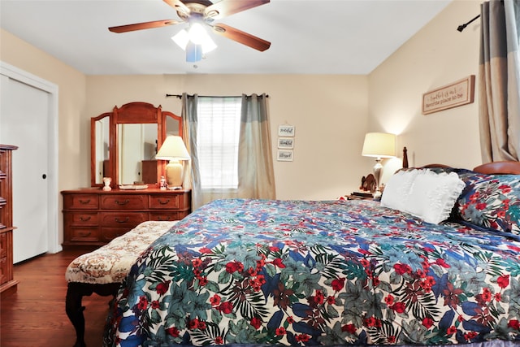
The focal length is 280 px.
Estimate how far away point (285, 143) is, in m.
4.11
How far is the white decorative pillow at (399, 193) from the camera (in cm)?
205.0
